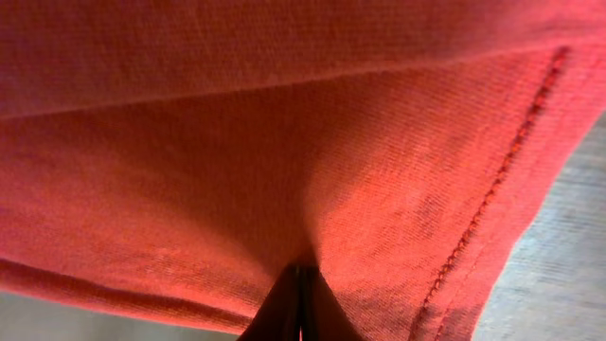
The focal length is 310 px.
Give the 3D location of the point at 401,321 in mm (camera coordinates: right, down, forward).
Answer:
(34, 51, 102)

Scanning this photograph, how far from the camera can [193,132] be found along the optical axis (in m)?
0.072

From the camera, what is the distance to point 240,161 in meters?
0.075

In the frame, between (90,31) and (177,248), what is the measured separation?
0.210 feet

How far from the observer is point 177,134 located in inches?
2.89

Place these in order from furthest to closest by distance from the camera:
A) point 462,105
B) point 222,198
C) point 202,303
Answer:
point 202,303
point 222,198
point 462,105

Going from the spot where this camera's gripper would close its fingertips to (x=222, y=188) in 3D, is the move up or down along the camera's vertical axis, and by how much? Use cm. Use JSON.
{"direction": "up", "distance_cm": 3.0}

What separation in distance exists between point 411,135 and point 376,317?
0.068m

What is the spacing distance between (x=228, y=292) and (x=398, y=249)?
0.060 metres

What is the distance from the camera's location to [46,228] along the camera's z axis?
0.321 feet

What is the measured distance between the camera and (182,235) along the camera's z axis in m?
0.093

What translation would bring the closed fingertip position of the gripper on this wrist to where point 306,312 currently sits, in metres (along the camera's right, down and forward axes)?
(0.002, -0.003, -0.026)

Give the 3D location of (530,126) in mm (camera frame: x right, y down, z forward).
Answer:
(46, -9, 61)

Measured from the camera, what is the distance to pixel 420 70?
0.058m

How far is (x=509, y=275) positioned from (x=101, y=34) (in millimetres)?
114

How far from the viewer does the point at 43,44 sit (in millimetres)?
63

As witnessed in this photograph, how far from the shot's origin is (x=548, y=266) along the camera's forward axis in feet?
0.262

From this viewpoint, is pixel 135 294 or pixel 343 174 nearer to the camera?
pixel 343 174

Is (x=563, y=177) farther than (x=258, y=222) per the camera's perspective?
No

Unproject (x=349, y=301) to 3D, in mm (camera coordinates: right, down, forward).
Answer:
(16, 43, 100)

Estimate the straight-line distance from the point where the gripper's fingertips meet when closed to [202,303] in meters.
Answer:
0.044

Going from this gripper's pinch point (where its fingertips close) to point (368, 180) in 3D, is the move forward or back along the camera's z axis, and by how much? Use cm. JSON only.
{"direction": "back", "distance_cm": 2.3}

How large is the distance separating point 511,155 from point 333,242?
0.155 feet

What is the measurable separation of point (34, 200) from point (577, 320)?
166 millimetres

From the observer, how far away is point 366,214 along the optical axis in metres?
0.078

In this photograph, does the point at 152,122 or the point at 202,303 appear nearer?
the point at 152,122

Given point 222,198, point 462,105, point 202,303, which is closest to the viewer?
point 462,105
